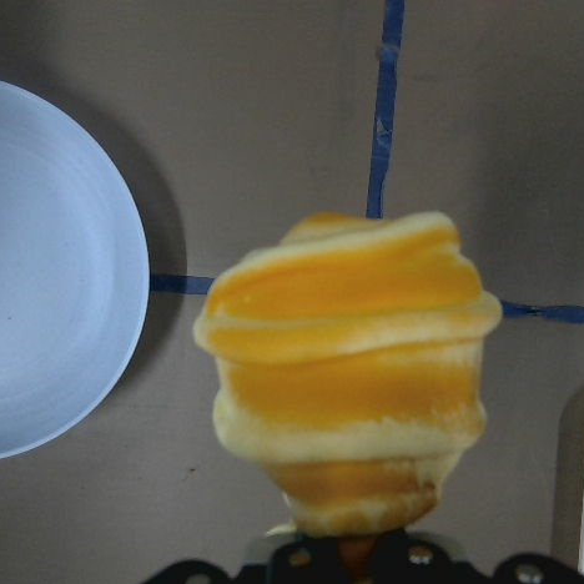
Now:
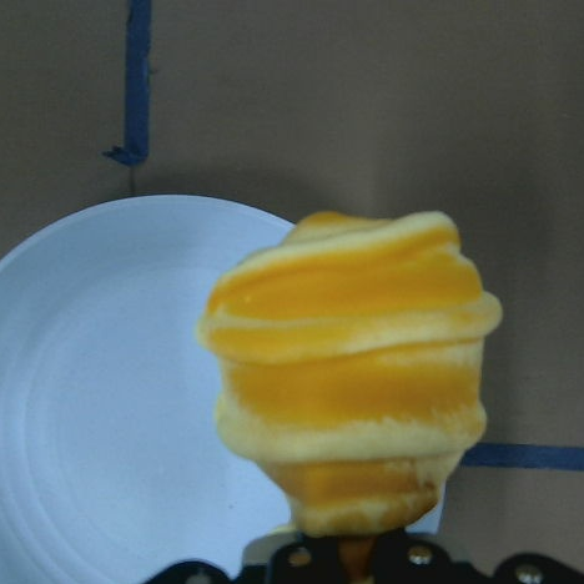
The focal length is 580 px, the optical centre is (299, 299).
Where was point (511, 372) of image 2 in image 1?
[218, 224]
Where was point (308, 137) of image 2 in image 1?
[66, 38]
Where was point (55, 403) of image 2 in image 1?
out of view
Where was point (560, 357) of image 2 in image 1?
[254, 214]
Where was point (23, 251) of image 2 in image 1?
out of view
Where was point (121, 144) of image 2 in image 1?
out of view
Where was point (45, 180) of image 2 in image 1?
out of view
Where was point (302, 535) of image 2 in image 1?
on the gripper
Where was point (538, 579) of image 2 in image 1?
on the gripper
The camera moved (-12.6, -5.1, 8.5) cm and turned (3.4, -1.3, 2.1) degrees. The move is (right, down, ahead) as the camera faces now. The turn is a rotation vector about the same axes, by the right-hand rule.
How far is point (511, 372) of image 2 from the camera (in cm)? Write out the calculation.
Match in image 1: (218, 224)
Lens distortion: small
Without the rotation = (218, 224) rotated by (-3.4, 1.3, -2.1) degrees = (230, 262)
Disparity in x = 230 - 511 = -281 px
Pixels from centre = 230 - 299 = -69 px
Depth = (focal length * move right - pixels from centre * move ahead) / disparity = (580 * (-12.6) - (-69) * 8.5) / (-281) = (-7308 - (-586.5)) / (-281) = -6721.5 / (-281) = 23.9 cm
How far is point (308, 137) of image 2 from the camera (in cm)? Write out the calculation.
Match in image 1: (66, 38)
Lens distortion: small
Without the rotation = (66, 38) rotated by (-3.4, 1.3, -2.1) degrees = (78, 89)
Disparity in x = 78 - 308 = -230 px
Pixels from centre = 78 - 299 = -221 px
Depth = (focal length * move right - pixels from centre * move ahead) / disparity = (580 * (-12.6) - (-221) * 8.5) / (-230) = (-7308 - (-1878.5)) / (-230) = -5429.5 / (-230) = 23.6 cm
